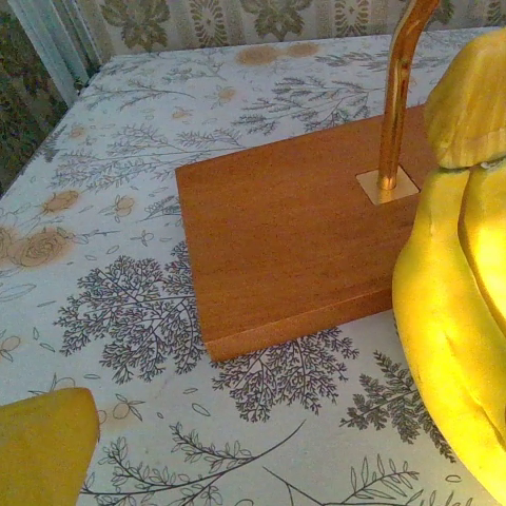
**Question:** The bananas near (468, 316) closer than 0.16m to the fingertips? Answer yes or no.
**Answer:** yes

